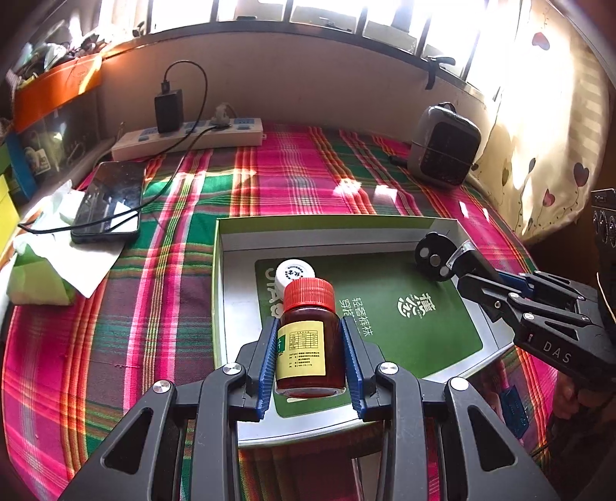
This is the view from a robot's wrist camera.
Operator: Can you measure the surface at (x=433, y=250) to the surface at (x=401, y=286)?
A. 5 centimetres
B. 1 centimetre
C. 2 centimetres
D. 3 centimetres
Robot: A
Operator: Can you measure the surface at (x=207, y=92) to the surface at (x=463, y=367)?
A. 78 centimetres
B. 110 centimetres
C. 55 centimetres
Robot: C
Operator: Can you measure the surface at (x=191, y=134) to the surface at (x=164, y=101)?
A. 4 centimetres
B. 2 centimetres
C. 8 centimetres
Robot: C
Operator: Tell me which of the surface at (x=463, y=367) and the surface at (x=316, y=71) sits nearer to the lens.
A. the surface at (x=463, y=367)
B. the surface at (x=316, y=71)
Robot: A
